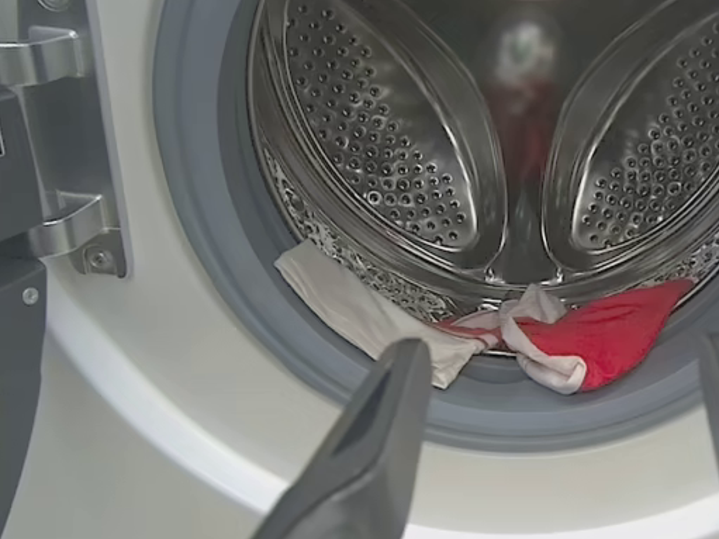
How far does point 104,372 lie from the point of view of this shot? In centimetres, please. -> It's roughly 35.7 cm from the lens.
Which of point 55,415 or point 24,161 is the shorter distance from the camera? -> Should be point 24,161.
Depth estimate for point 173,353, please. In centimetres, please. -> I'd say 36.2 cm.
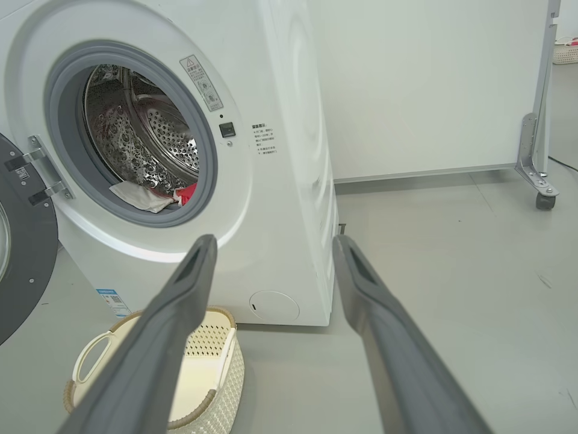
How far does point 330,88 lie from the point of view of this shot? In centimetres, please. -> It's roughly 91.5 cm from the lens.
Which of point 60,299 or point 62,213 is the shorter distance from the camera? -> Should be point 62,213.
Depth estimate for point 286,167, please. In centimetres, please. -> I'd say 43.3 cm.
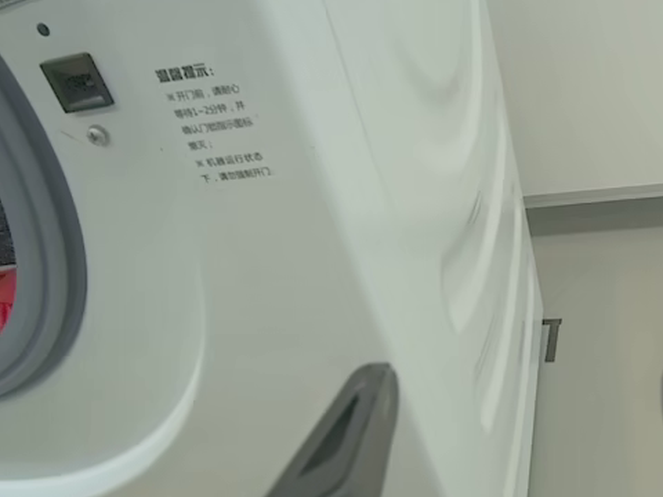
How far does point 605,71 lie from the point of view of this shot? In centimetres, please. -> It's roughly 77.3 cm from the lens.
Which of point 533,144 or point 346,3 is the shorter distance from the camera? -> Should be point 346,3.
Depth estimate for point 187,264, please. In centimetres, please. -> I'd say 32.3 cm.
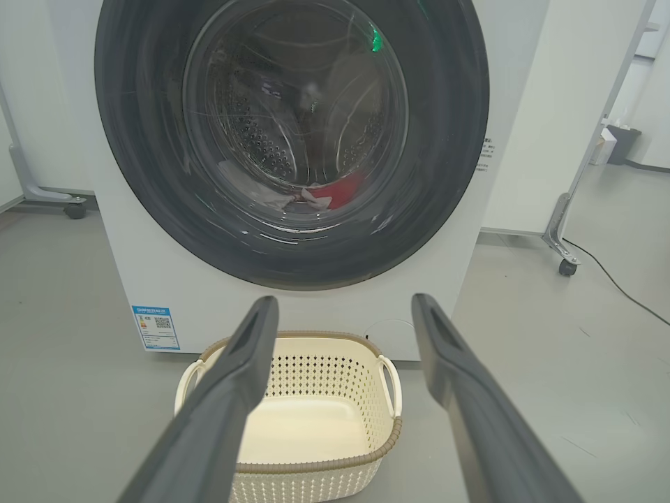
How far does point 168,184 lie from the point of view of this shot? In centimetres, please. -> It's roughly 41.2 cm from the lens.
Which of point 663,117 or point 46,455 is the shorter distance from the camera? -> Should be point 46,455.
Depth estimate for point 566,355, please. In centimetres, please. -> I'd say 73.3 cm.
